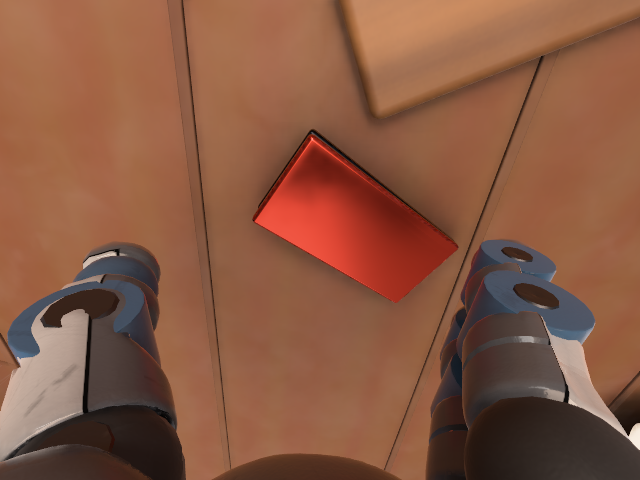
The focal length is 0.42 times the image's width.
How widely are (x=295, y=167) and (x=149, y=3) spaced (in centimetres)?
8.9

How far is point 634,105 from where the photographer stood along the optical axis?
5.16 inches

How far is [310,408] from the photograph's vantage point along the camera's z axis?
24.1 centimetres

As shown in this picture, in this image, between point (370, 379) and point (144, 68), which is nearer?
point (144, 68)

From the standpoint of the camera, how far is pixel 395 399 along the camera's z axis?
0.765ft

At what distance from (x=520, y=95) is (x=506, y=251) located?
0.086m

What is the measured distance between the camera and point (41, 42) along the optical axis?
0.125 metres

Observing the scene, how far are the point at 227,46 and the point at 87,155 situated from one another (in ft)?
0.303

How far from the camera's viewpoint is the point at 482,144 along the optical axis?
0.140m

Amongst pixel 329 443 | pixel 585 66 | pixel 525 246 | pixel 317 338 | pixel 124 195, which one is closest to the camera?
pixel 525 246

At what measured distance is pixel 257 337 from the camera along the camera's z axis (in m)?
0.204

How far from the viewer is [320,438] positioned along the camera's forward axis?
0.859 ft

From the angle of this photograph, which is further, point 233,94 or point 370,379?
point 370,379

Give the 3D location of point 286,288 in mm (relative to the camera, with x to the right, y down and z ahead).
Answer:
(-22, 31, 184)

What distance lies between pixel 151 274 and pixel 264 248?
7.7 centimetres

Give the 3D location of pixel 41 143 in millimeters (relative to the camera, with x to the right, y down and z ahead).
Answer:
(-141, -49, 145)

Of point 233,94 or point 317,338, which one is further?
point 317,338

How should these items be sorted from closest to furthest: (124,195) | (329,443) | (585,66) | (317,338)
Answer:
(585,66) < (124,195) < (317,338) < (329,443)

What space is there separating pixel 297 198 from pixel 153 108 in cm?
8.2

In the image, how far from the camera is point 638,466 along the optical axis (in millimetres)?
37

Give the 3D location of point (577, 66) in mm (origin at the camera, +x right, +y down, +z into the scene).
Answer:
(112, -76, 125)

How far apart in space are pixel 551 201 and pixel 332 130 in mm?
123

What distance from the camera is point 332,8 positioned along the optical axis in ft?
0.385
